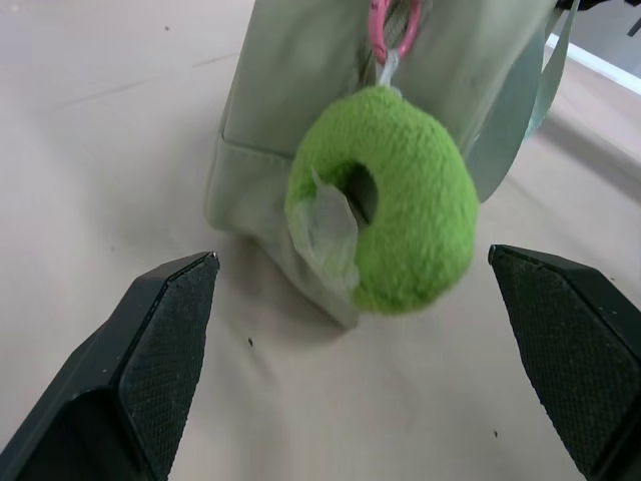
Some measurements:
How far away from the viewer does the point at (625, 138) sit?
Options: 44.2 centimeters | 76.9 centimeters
44.2 centimeters
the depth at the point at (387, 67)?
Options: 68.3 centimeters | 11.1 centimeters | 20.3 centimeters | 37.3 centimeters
11.1 centimeters
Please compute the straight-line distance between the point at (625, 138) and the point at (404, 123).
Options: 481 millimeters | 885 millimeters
481 millimeters
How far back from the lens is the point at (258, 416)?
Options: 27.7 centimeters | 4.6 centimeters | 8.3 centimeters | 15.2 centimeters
15.2 centimeters
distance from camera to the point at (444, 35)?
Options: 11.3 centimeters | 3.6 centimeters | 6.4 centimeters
11.3 centimeters
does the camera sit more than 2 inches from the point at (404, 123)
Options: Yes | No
Yes
